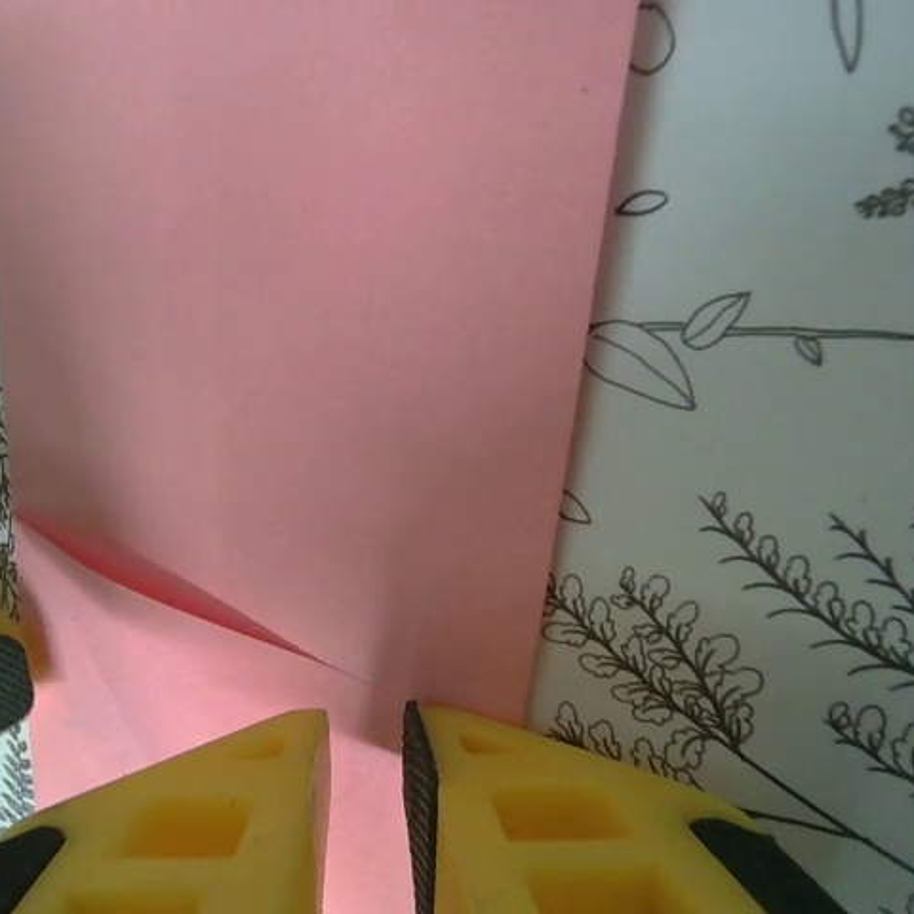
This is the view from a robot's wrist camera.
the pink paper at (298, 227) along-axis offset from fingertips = 2.0 centimeters
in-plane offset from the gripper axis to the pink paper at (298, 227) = left 0.9 centimeters, then up 5.9 centimeters
